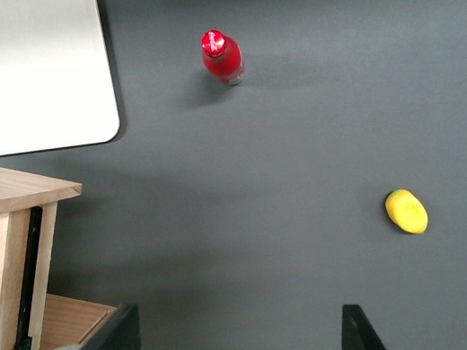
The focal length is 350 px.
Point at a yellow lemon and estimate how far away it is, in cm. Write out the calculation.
Pixel: (407, 212)
Opposite edges: (389, 194), (425, 230)
Span in the image = √((425 − 389)² + (230 − 194)²) = 51 px
True span ≈ 8.3 cm
Distance = focal length × true span ÷ span in the image = 350 × 8.3 ÷ 51 = 57.0 cm
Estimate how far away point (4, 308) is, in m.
0.367
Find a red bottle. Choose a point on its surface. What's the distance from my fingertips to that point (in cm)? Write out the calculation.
Where the fingertips would meet: at (236, 311), depth ≈ 15.5 cm
Red bottle: at (221, 50), depth ≈ 39.7 cm
Forward = object depth − fingertip depth = 39.7 − 15.5 = 24.2 cm
Right of the fingertips ≈ -3.3 cm
Down from the fingertips ≈ -21.7 cm
Distance = √(forward² + right² + down²) = √(24.2² + (-3.3)² + (-21.7)²) = 32.7 cm
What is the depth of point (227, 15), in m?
0.563
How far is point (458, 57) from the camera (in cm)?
57.0
